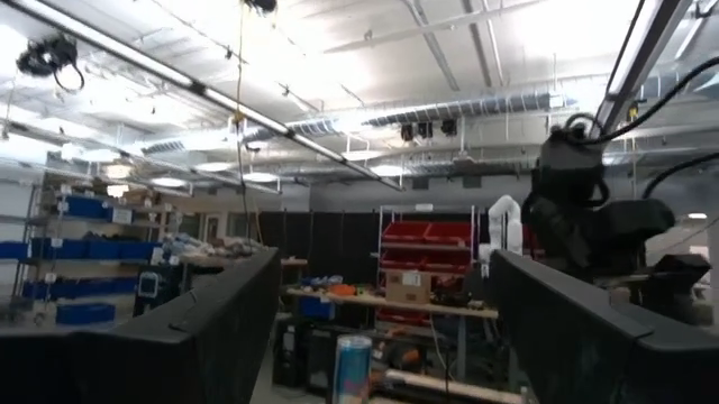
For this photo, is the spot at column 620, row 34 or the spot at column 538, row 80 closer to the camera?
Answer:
The spot at column 620, row 34
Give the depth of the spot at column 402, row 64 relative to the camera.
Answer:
3.42 m
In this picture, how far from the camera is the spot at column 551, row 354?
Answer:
0.08 m
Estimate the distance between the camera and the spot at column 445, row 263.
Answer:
4.05 m
